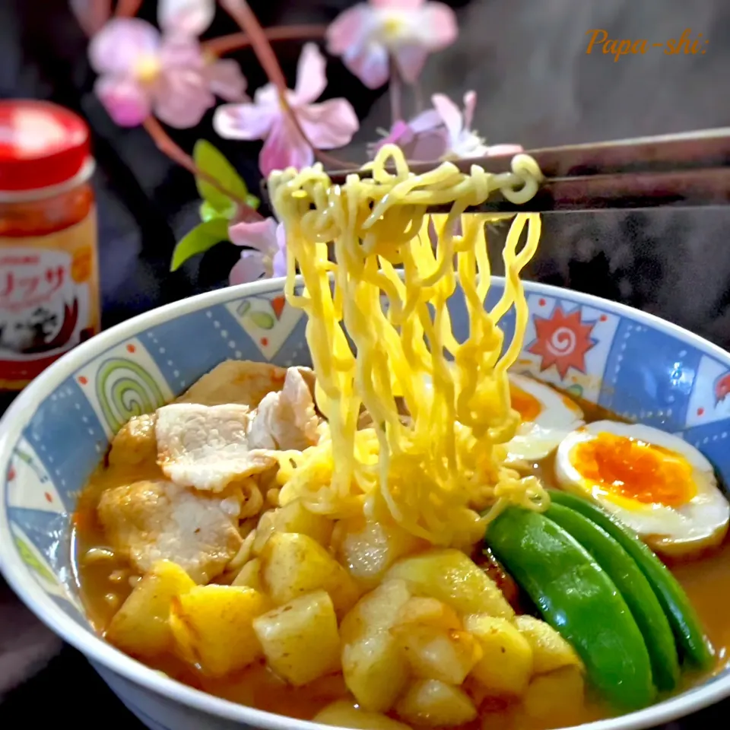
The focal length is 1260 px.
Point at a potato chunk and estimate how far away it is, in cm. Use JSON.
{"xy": [452, 582], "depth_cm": 33.7}
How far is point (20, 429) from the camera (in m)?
0.364
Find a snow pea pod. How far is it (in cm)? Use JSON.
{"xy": [577, 603], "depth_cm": 34.1}
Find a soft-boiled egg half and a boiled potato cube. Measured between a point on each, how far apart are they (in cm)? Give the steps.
Soft-boiled egg half: at (539, 419), depth ≈ 43.3 cm
Boiled potato cube: at (375, 649), depth ≈ 32.1 cm
Offset in the image plane ≈ 7.8 cm
Depth offset = 43.3 - 32.1 = 11.2 cm
Distance = √(offset in the image plane² + depth offset²) = √(7.8² + 11.2²) = 13.6 cm
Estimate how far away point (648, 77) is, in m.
0.579
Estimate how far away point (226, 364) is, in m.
0.437
